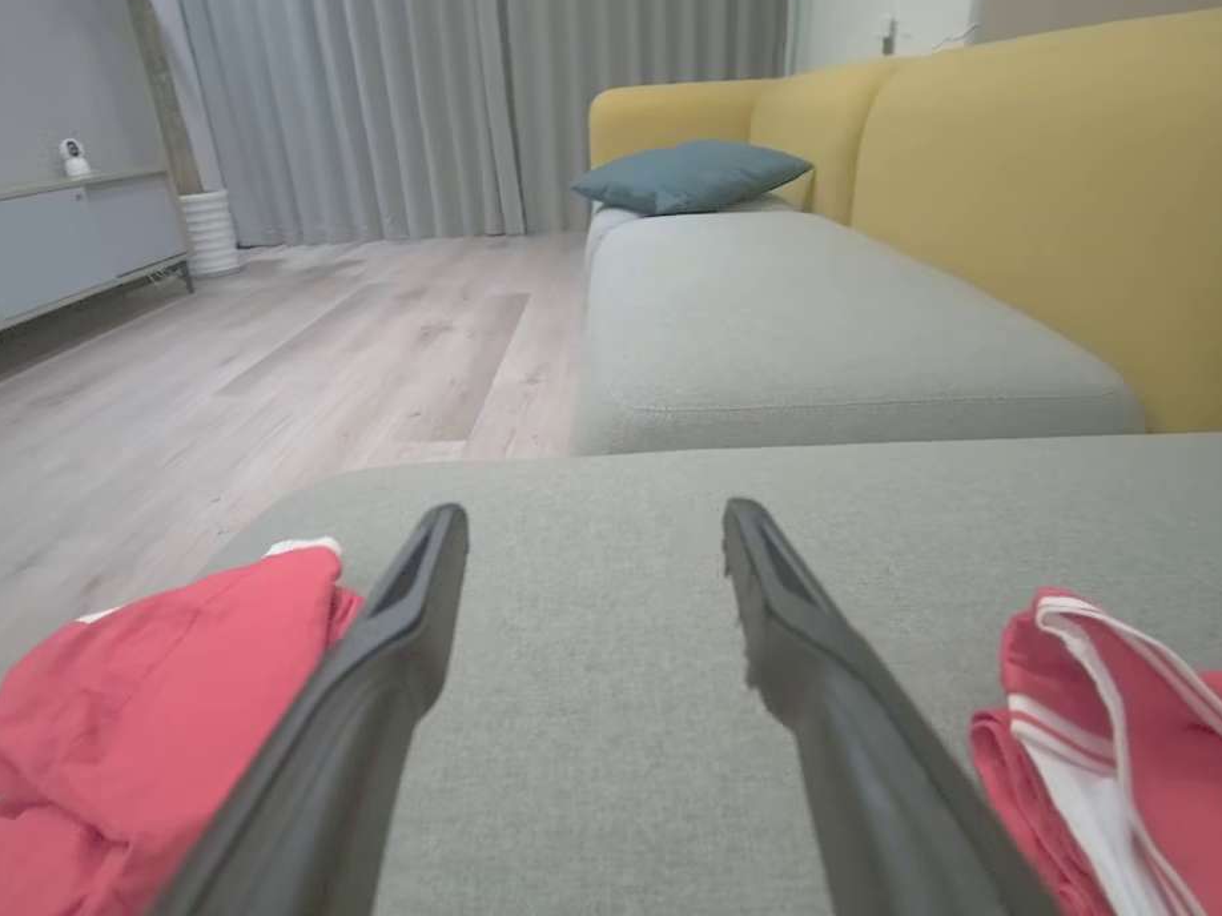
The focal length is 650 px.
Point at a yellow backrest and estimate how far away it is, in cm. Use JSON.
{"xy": [1161, 172], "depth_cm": 63.9}
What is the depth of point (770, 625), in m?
0.084
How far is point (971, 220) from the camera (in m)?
0.998
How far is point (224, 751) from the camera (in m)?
0.218
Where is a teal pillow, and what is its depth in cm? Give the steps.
Position in the image: (700, 175)
Edges: (572, 184), (810, 169)
Size in the image = sqrt((810 - 572)^2 + (184 - 169)^2) = 238 px
Real size: about 64.7 cm
Depth = focal length * real size / size in the image = 650 * 64.7 / 238 = 176.7 cm
